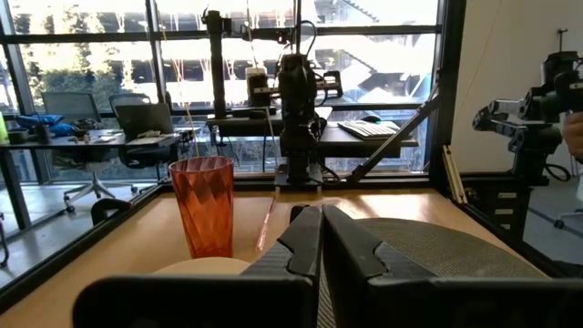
sensor-to-spot at pixel [551, 239] distance:
2.3 metres
the spot at pixel [444, 72] z distance from camera:
0.7 metres
distance to the spot at pixel [114, 59] minus distance to the spot at pixel [433, 223]:
2.8 metres
the spot at pixel [149, 261] depth from viewpoint:
0.5 metres
distance between the spot at pixel [444, 72] and the spot at pixel [34, 58]:
4.4 metres
the spot at pixel [34, 58] depth estimate:
3.3 metres
the spot at pixel [433, 223] to the spot at pixel [551, 239] straight line:
2.5 metres
